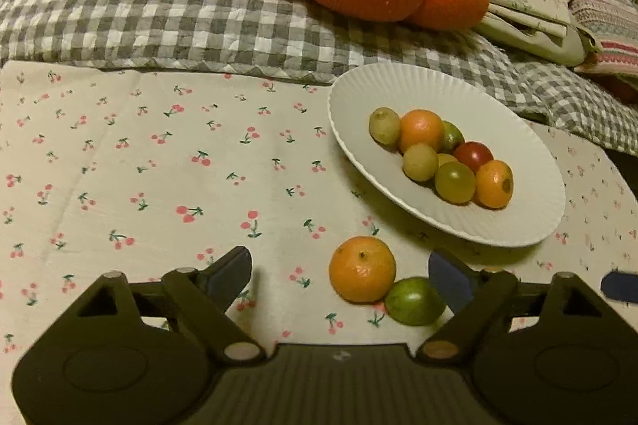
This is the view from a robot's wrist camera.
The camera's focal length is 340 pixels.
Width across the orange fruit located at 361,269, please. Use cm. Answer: Maybe 3.5 cm.
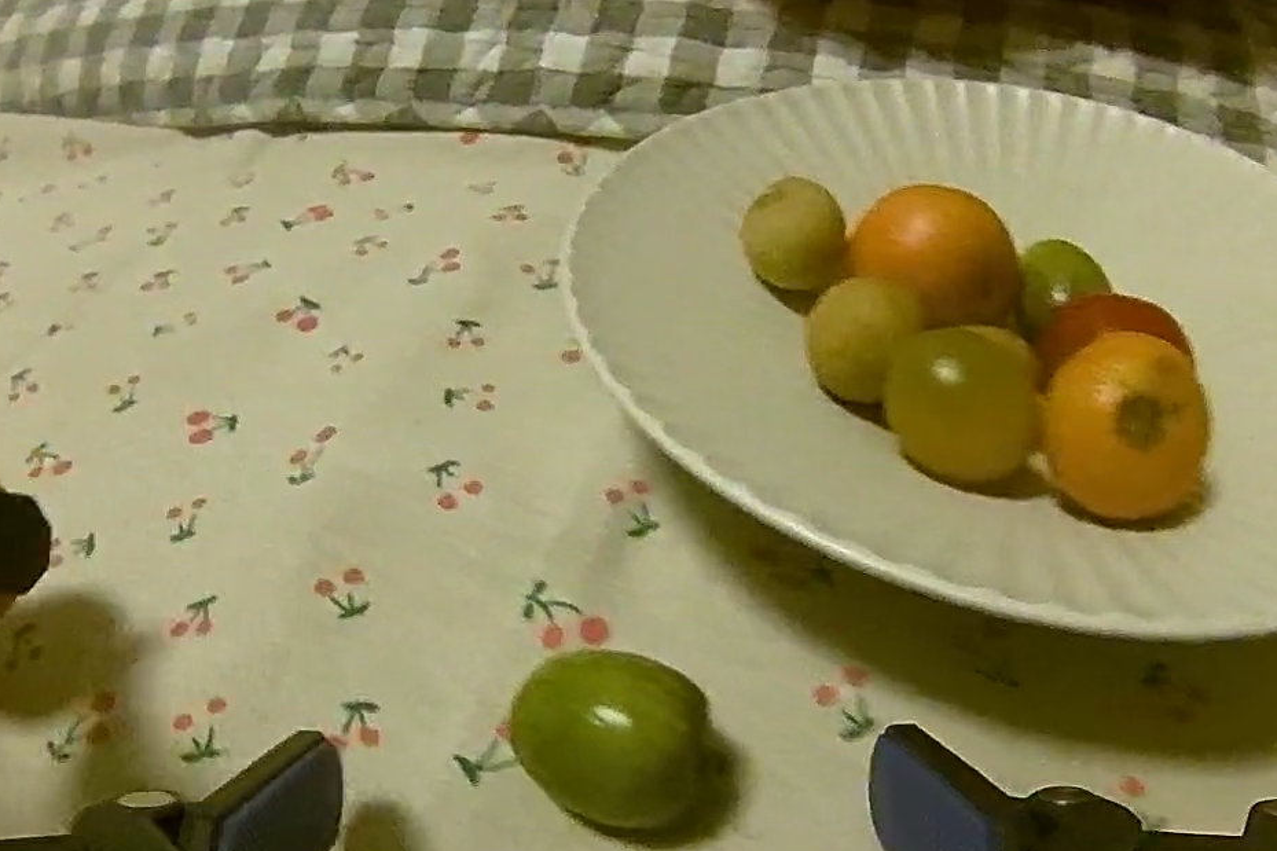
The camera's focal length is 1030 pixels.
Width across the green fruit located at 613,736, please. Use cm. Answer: Maybe 3.1 cm.
